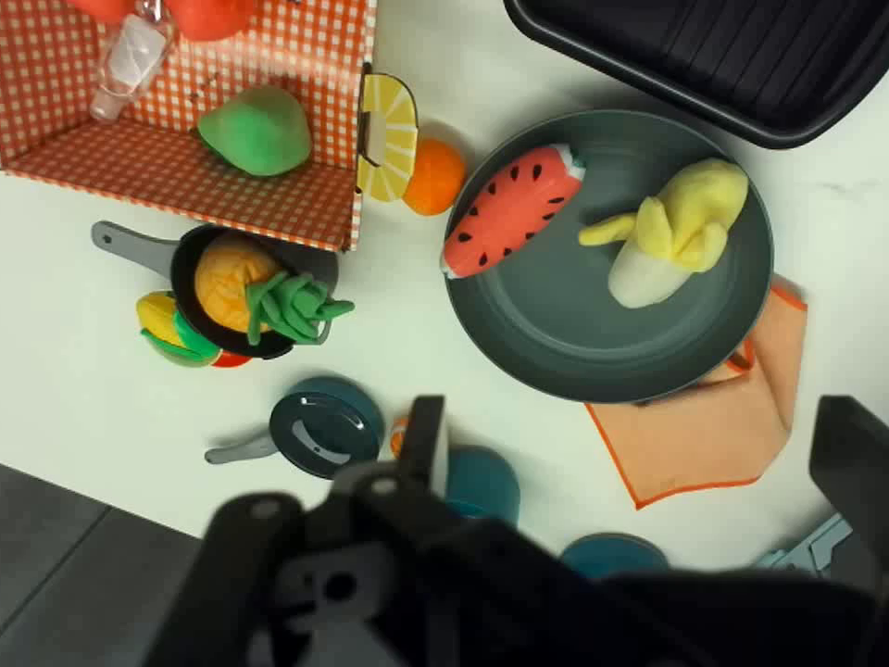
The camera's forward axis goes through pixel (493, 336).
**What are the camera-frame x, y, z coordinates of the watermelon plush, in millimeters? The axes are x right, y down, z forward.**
(14, -91, 498)

